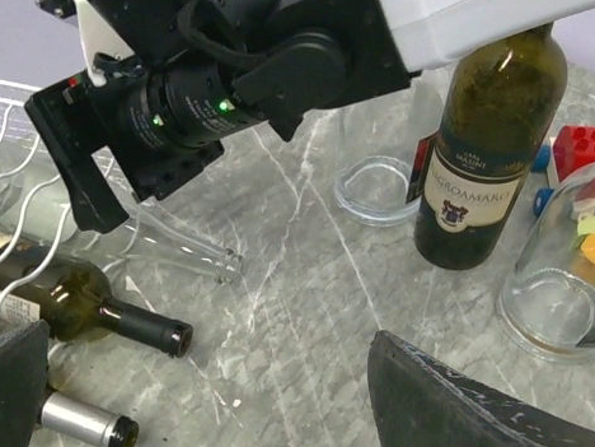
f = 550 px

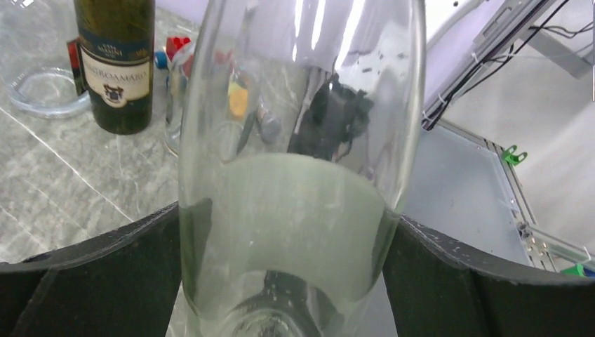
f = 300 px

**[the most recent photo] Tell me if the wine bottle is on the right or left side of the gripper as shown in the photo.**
Left.

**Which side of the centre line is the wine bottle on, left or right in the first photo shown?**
Right.

